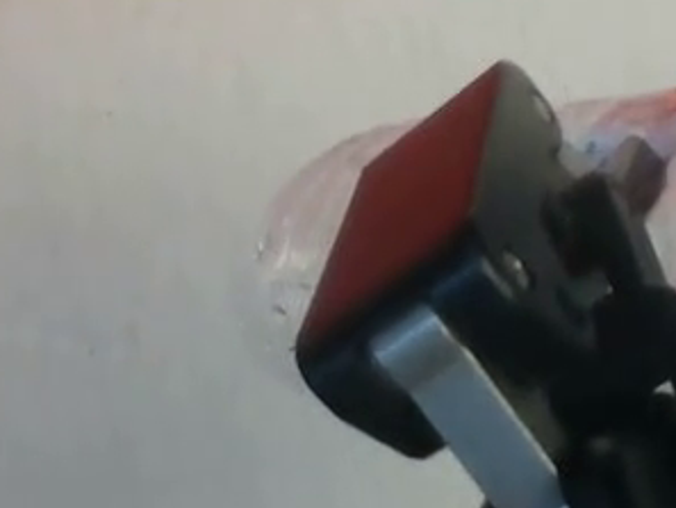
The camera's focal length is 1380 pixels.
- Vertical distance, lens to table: 54 cm
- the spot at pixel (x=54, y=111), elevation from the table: 0 cm
